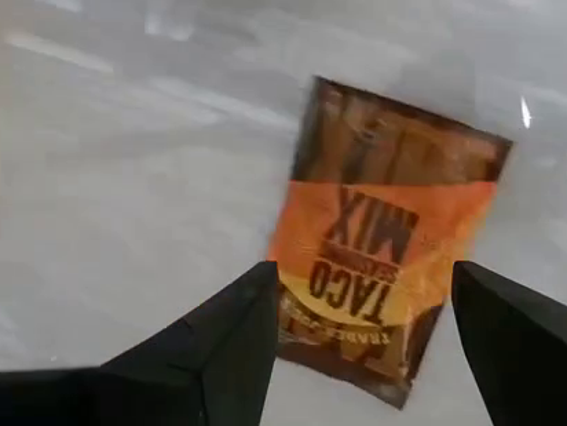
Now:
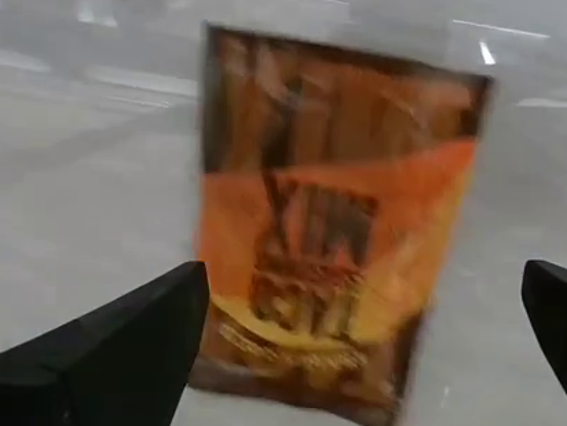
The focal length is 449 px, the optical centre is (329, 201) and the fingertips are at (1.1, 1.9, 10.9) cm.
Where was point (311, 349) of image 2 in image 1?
[348, 326]
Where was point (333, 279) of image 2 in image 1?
[376, 272]
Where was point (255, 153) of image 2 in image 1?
[335, 170]
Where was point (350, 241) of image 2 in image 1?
[393, 245]
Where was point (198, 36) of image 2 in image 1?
[308, 83]
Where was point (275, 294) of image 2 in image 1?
[330, 278]
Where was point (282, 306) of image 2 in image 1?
[333, 288]
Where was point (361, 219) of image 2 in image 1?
[404, 229]
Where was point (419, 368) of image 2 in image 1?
[429, 356]
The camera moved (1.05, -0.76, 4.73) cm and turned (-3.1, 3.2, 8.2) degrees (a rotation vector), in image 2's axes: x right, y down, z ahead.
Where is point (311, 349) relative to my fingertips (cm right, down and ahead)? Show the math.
In image 1: (348, 326)
Lens distortion: small
With the camera's turn undone = (348, 326) rotated by (3.1, -3.2, -8.2) degrees = (339, 298)
Parallax in y = 298 - 349 = -51 px
Pixels from centre = 298 - 201 = 97 px
Depth = (focal length · move down - pixels from centre · move ahead) / parallax = (449 · (-0.76) - 97 · 4.73) / (-51) = (-341.24 - 458.81) / (-51) = -800.05 / (-51) = 15.7 cm
Right of the camera = (x - centre x) · depth / focal length = (311 - 329) · 15.7 / 449 = -0.6 cm
Down from the camera = (y - centre y) · depth / focal length = (349 - 201) · 15.7 / 449 = 5.2 cm
Offset = (right, down, depth) - fingertips = (-0.6, 5.2, 15.7) - (1.1, 1.9, 10.9) = (-1.7, 3.3, 4.8) cm
Would the fingertips close on that exact spot? no
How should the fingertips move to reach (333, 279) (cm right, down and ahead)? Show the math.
In image 1: (376, 272)
Lens distortion: small
With the camera's turn undone = (376, 272) rotated by (3.1, -3.2, -8.2) degrees = (358, 242)
Parallax in y = 242 - 279 = -37 px
Pixels from centre = 242 - 201 = 41 px
Depth = (focal length · move down - pixels from centre · move ahead) / parallax = (449 · (-0.76) - 41 · 4.73) / (-37) = (-341.24 - 193.93) / (-37) = -535.17 / (-37) = 14.5 cm
Right of the camera = (x - centre x) · depth / focal length = (333 - 329) · 14.5 / 449 = 0.1 cm
Down from the camera = (y - centre y) · depth / focal length = (279 - 201) · 14.5 / 449 = 2.5 cm
Offset = (right, down, depth) - fingertips = (0.1, 2.5, 14.5) - (1.1, 1.9, 10.9) = (-1.0, 0.6, 3.6) cm
Would the fingertips close on that exact spot? no
